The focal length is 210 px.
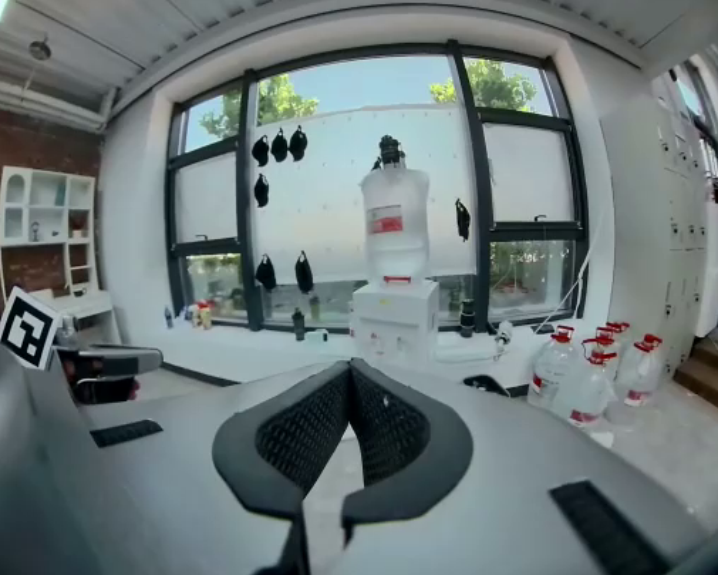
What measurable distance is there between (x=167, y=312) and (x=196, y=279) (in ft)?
1.319

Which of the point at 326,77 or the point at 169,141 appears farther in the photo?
the point at 169,141

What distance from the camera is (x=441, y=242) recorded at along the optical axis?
54.49 inches

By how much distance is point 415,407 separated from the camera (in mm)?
73

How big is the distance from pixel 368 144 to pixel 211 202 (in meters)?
1.347

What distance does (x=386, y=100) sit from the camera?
1.210 meters

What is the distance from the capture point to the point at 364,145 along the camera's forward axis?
1.295 m

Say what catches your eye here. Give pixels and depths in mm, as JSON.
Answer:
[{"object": "dispenser", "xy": [393, 299], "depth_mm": 782}]

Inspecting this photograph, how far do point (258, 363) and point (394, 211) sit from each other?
1285mm

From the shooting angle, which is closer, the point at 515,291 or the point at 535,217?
the point at 535,217

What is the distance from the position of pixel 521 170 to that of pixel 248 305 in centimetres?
225.1

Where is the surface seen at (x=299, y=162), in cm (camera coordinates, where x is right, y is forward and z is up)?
(-43.2, 136.4, 89.5)

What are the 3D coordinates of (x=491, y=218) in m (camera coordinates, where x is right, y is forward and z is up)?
(0.868, 1.239, 0.429)

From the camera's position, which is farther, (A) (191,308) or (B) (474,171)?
(A) (191,308)

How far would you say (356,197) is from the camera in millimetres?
1381

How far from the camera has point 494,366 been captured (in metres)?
1.169

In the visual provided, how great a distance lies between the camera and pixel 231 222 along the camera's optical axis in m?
1.472

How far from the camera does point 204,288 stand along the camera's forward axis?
66.75 inches
